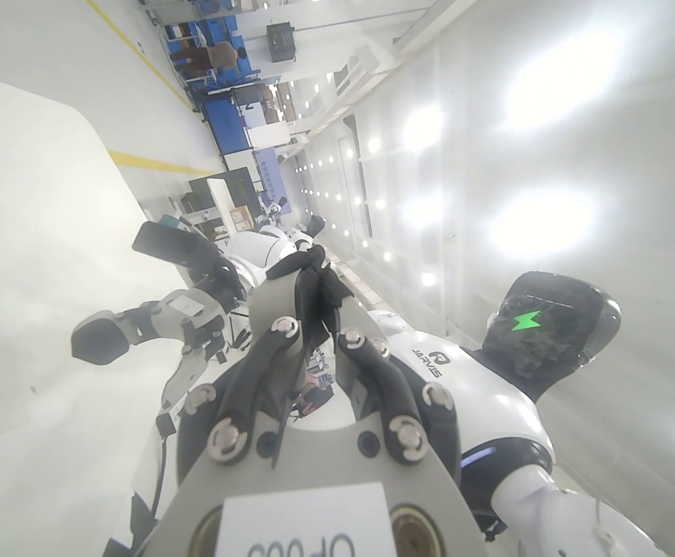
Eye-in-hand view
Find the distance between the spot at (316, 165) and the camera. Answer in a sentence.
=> In camera coordinates, the spot at (316, 165) has a depth of 8.83 meters.
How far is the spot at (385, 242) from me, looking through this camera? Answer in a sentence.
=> The camera sees the spot at (385, 242) at a depth of 9.23 meters.
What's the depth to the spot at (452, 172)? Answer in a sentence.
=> Looking through the camera, the spot at (452, 172) is about 6.93 meters away.
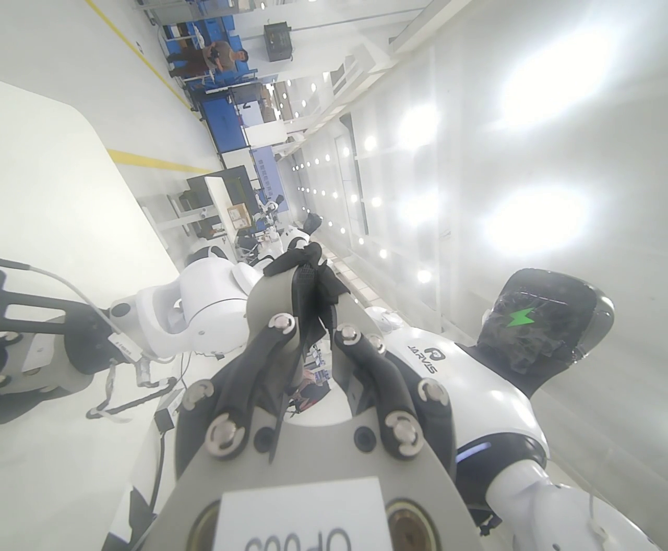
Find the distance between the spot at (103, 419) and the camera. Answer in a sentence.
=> In camera coordinates, the spot at (103, 419) has a depth of 0.36 meters.
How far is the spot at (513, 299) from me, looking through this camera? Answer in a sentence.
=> The camera sees the spot at (513, 299) at a depth of 0.50 meters.
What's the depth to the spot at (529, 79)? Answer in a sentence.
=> Looking through the camera, the spot at (529, 79) is about 4.57 meters away.
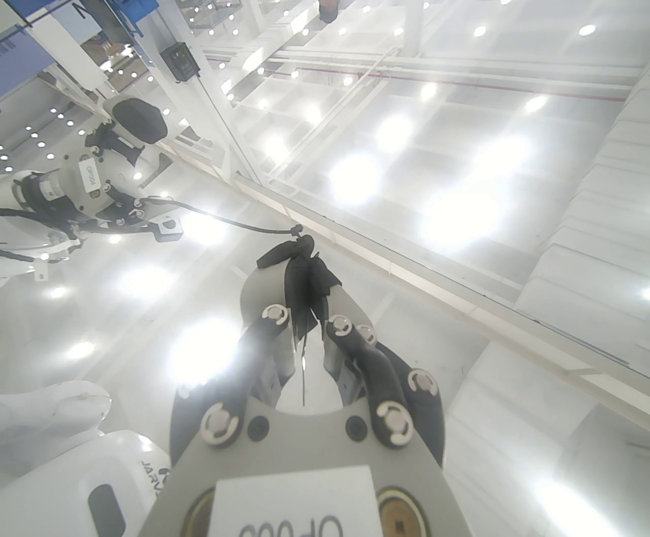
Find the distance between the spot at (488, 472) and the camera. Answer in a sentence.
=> In camera coordinates, the spot at (488, 472) has a depth of 5.21 meters.
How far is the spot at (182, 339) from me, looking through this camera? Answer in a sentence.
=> The camera sees the spot at (182, 339) at a depth of 7.39 meters.
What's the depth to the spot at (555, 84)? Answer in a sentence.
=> Looking through the camera, the spot at (555, 84) is about 5.77 meters away.
